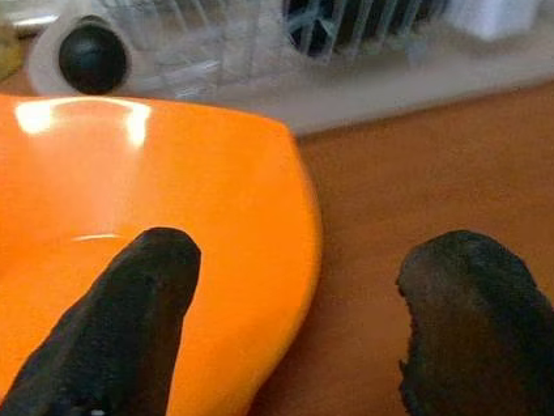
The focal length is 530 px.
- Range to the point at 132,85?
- Around 35.8 cm.
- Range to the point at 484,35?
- Around 41.8 cm.
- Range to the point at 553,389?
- Around 6.3 cm.
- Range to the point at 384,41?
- Around 41.3 cm.
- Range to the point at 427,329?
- Around 9.4 cm.
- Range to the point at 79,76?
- Around 34.2 cm.
